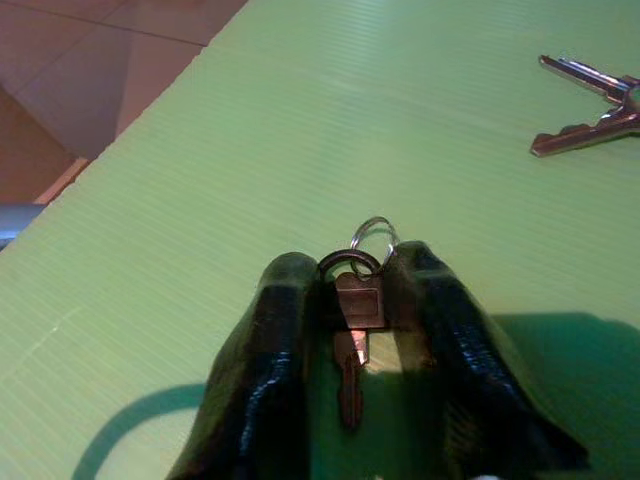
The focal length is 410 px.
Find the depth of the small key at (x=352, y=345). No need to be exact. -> 11 centimetres
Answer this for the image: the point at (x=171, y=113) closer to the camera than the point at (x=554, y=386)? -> Nope
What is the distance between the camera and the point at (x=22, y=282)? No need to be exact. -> 12 centimetres
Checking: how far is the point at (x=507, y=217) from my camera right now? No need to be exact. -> 11 centimetres
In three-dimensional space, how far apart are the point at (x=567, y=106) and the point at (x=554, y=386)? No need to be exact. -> 9 centimetres
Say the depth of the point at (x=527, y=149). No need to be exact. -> 13 centimetres
